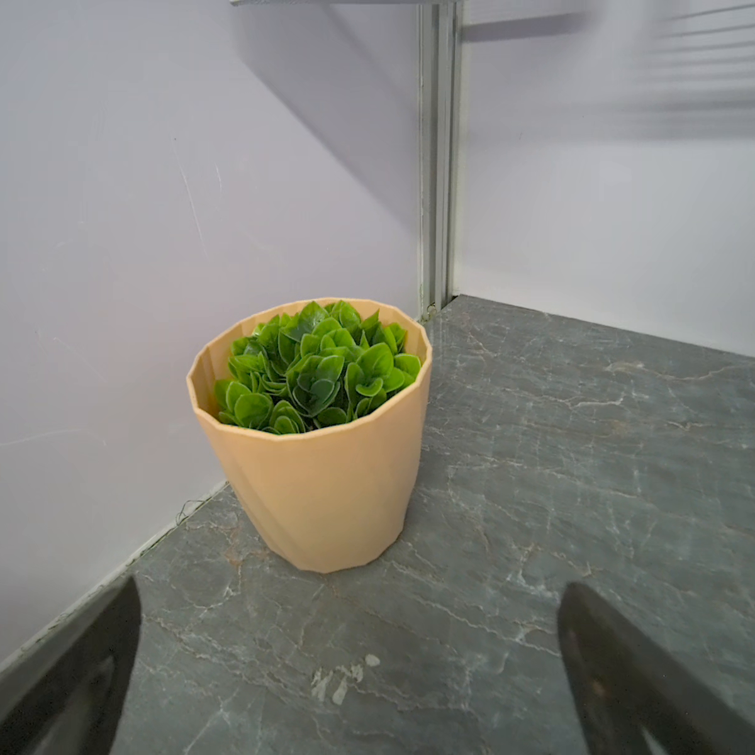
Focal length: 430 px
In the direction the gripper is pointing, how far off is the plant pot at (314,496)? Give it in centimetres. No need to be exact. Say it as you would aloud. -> Ten centimetres.
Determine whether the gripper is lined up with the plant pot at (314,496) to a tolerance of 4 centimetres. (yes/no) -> No.
